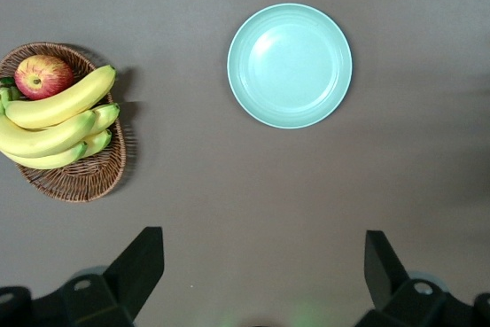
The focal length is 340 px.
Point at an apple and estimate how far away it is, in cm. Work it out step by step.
Pixel: (42, 76)
Endpoints: (36, 55), (50, 95)
Apparent size = sqrt((50 - 36)^2 + (95 - 55)^2) = 42 px
True size: about 6.3 cm
Distance = focal length * true size / apparent size = 340 * 6.3 / 42 = 51.0 cm
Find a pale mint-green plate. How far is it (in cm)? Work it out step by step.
Pixel: (290, 60)
Endpoints: (289, 3), (289, 128)
Apparent size = 128 - 3 = 125 px
True size: about 19.8 cm
Distance = focal length * true size / apparent size = 340 * 19.8 / 125 = 53.9 cm
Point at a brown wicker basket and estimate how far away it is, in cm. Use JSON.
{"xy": [89, 178], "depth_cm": 61.8}
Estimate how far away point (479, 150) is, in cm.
59.2
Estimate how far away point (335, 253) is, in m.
0.65
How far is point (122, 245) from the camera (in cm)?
66.2
